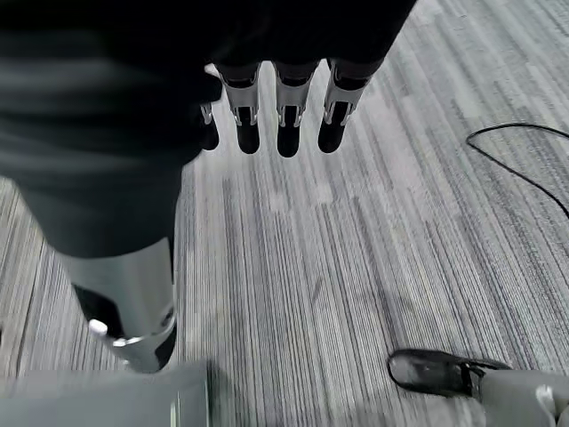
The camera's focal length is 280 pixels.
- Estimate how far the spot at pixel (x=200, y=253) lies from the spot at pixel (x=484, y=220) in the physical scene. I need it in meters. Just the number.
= 0.571
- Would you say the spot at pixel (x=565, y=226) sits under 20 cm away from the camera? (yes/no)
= no
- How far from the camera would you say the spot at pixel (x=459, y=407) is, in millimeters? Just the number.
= 440
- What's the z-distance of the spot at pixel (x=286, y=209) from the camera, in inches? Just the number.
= 24.2
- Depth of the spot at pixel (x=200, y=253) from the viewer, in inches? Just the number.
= 24.0
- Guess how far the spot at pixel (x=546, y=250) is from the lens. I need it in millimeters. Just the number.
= 494
